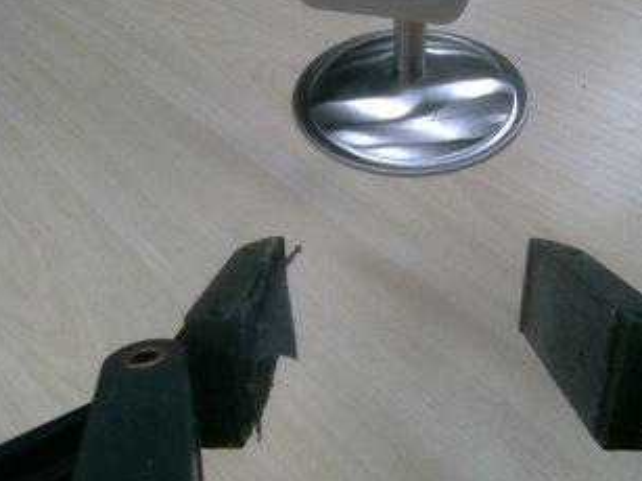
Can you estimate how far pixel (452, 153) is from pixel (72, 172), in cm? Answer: Straight line: 22.0 centimetres.
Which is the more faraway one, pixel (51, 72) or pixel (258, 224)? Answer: pixel (51, 72)
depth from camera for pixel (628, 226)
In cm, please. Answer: Approximately 20.9 centimetres.
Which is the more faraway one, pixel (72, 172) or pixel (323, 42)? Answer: That's pixel (323, 42).
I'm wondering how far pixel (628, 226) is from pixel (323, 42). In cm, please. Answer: Around 23.5 centimetres, point to point.
